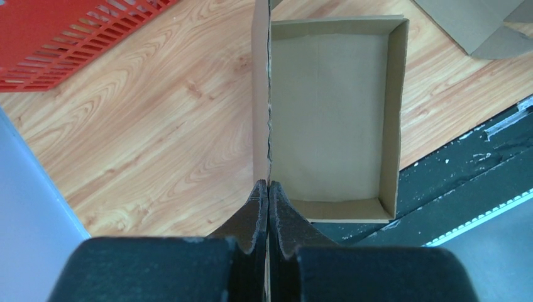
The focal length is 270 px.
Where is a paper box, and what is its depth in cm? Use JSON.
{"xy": [330, 61], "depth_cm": 40.7}
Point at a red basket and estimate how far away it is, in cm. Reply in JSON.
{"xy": [58, 33], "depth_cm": 33.8}
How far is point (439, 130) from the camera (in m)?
0.401
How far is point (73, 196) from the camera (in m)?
0.493
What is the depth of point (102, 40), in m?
0.405
